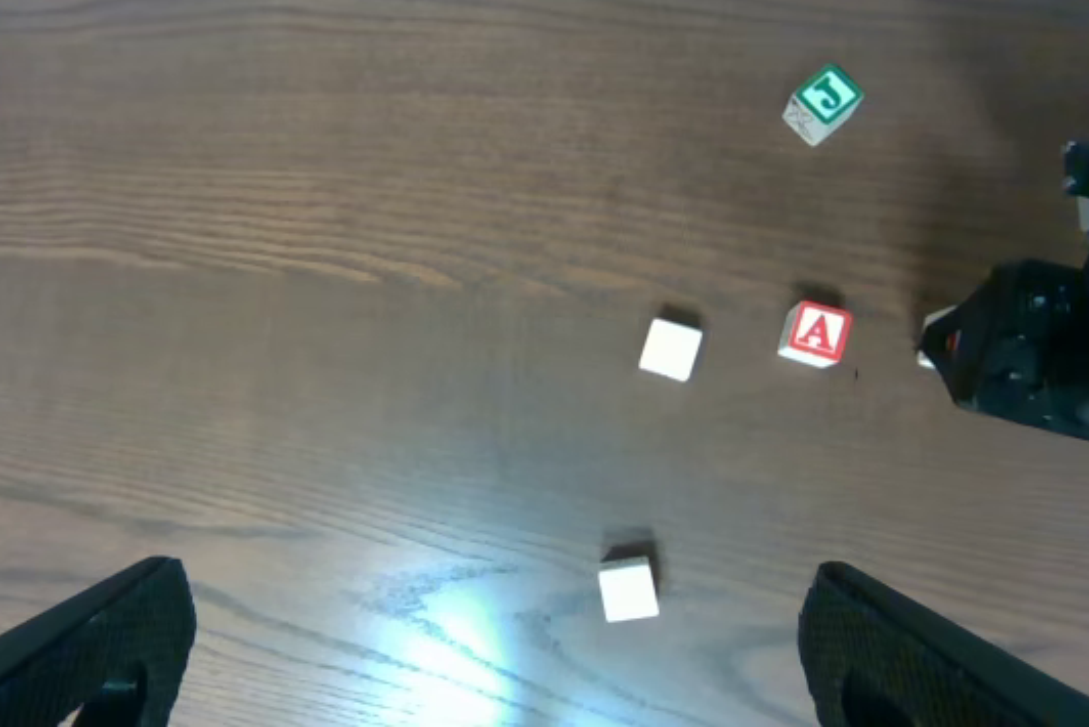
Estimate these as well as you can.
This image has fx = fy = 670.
Query: In the real world, how wide is the block @ <815, 334>?
[a] 48 mm
[b] 34 mm
[c] 69 mm
Result: b
Query: How far back from the lens is the block @ <815, 334>?
[a] 386 mm
[b] 805 mm
Result: a
